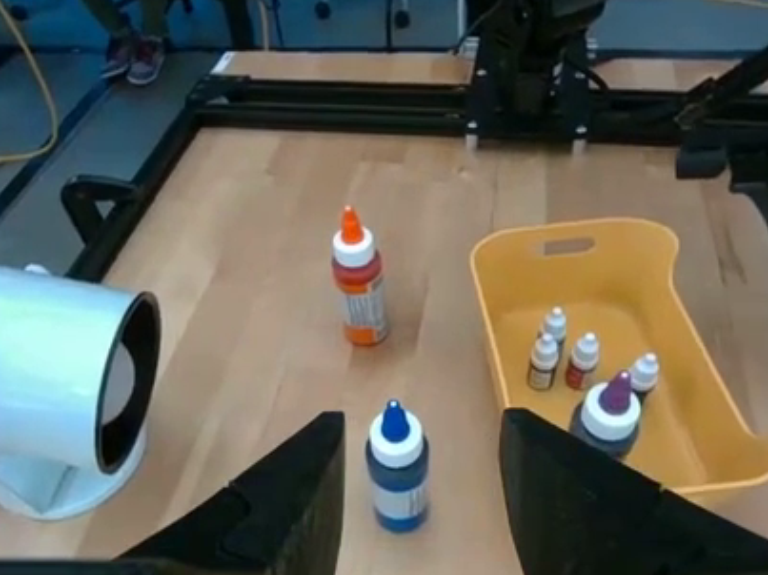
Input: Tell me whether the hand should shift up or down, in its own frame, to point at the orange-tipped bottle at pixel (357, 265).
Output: Down
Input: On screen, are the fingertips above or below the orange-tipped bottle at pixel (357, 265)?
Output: Below
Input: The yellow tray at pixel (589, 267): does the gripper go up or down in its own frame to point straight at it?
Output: Down
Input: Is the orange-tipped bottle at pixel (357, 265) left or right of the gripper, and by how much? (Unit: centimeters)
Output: Left 2.2 cm
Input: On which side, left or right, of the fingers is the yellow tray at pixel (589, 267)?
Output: Right
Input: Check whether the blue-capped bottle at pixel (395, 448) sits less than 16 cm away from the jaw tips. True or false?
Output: False
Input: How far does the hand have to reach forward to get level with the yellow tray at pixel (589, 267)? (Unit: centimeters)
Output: 34.9 cm
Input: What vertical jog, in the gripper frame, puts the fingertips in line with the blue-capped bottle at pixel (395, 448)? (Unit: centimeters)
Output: Down 10.7 cm
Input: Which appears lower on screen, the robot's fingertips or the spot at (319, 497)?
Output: The spot at (319, 497)
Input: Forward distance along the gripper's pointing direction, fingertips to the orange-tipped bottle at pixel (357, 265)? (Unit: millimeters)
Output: 311 mm
